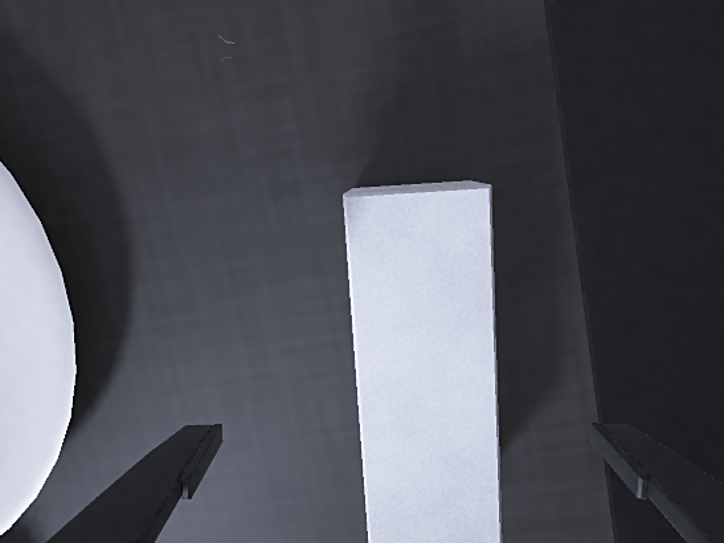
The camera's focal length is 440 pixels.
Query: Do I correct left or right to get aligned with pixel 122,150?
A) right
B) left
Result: B
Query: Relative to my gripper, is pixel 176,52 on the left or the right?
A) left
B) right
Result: A
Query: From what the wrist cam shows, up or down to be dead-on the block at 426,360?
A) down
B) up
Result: B
